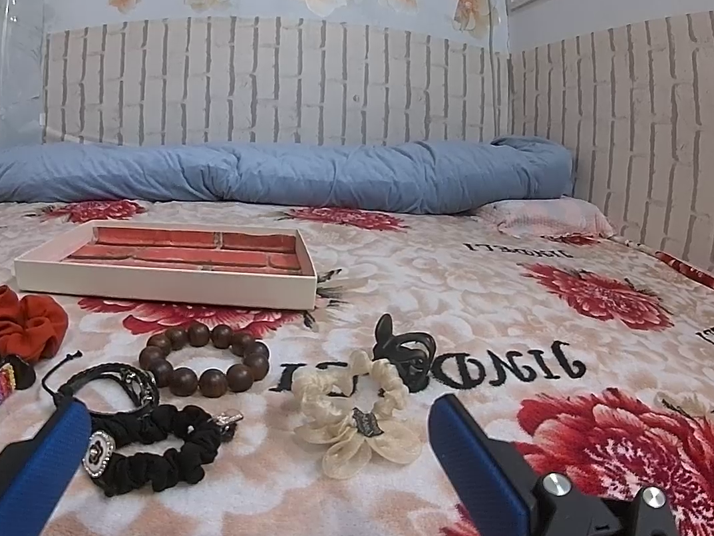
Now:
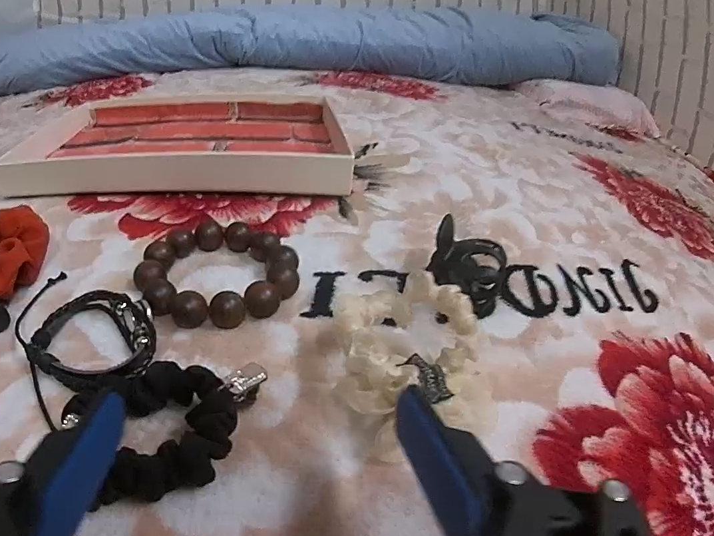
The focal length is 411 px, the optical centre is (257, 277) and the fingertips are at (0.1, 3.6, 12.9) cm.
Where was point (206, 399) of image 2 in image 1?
[198, 427]
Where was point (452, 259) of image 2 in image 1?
[388, 347]
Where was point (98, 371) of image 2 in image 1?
[114, 413]
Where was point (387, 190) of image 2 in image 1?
[346, 306]
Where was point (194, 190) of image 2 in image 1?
[185, 302]
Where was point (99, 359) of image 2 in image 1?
[112, 409]
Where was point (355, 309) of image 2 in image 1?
[308, 375]
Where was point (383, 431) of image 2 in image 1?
[327, 458]
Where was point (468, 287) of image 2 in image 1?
[403, 369]
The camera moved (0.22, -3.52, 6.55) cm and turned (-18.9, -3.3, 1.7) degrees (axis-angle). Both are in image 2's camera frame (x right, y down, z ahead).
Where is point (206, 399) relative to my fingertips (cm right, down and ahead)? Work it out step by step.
Same point in image 1: (198, 427)
Lens distortion: small
Corrected for the turn = (198, 427) rotated by (18.9, 3.3, -1.7) degrees = (227, 286)
Disparity in y = 286 - 399 = -113 px
Pixels from centre = 286 - 277 = 9 px
Depth = (focal length * move down - pixels from centre * move ahead) / disparity = (411 * (-3.52) - 9 * 6.55) / (-113) = (-1446.72 - 58.95) / (-113) = -1505.67 / (-113) = 13.3 cm
Right of the camera = (x - centre x) * depth / focal length = (206 - 257) * 13.3 / 411 = -1.7 cm
Down from the camera = (y - centre y) * depth / focal length = (399 - 277) * 13.3 / 411 = 3.9 cm
From the fingertips = (right, down, depth) - fingertips = (-1.7, 3.9, 13.3) - (0.1, 3.6, 12.9) = (-1.8, 0.3, 0.4) cm
Would closing now pinch that exact spot? yes
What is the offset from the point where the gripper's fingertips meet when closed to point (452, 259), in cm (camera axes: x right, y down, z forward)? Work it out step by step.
Same point in image 1: (388, 347)
Lens distortion: too large to triangulate
Depth: about 21.0 cm
Right of the camera: about 10.8 cm
Down from the camera: about -1.0 cm
From the fingertips = (right, down, depth) - fingertips = (10.8, -1.0, 21.0) - (0.1, 3.6, 12.9) = (10.7, -4.6, 8.1) cm
Would closing now pinch that exact spot? no
